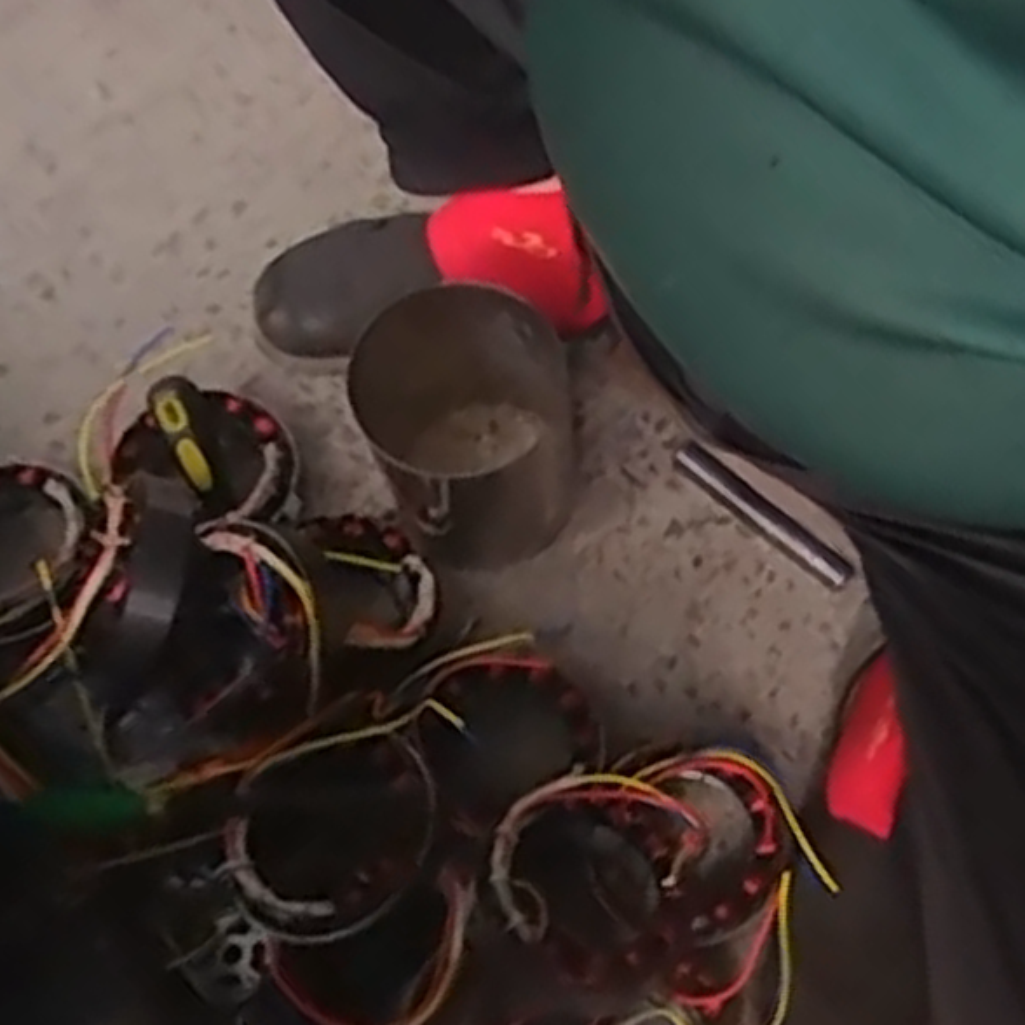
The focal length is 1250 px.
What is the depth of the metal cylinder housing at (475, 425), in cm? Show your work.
Opposite edges: (460, 283), (460, 568)
True size ≈ 17.8 cm
Size in pixels = 568 - 283 = 285 px
Distance from the camera = focal length * true size / size in pixels = 1250 * 17.8 / 285 = 78.1 cm
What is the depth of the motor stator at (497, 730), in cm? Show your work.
Opposite edges: (439, 803), (592, 708)
True size ≈ 10.8 cm
Size in pixels = sqrt((592 - 439)^2 + (803 - 708)^2) = 180 px
Distance from the camera = focal length * true size / size in pixels = 1250 * 10.8 / 180 = 75.0 cm
